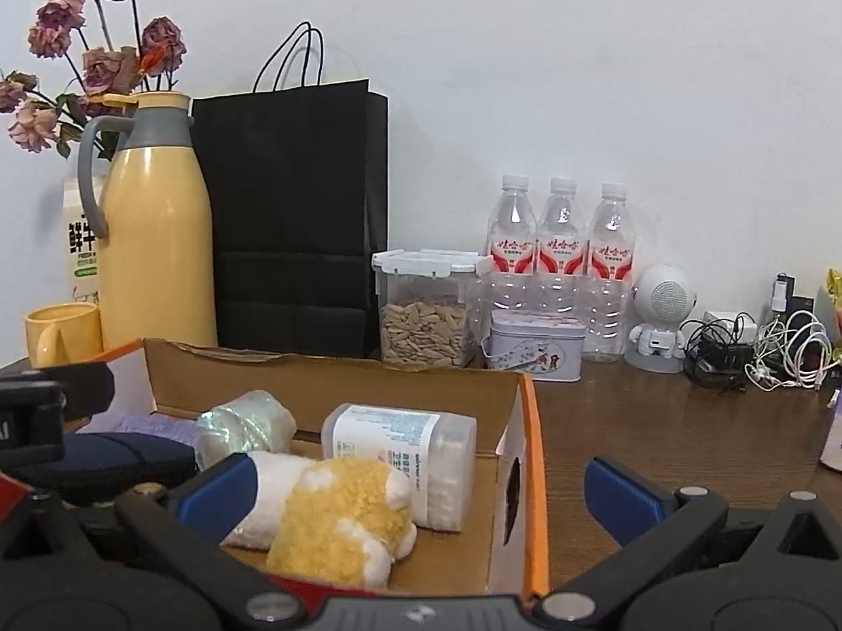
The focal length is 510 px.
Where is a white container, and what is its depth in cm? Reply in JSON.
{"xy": [544, 347], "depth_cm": 53.7}
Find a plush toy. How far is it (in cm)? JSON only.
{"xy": [344, 527], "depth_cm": 19.8}
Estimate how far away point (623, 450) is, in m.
0.387
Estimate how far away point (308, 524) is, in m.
0.203
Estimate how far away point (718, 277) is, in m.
0.613
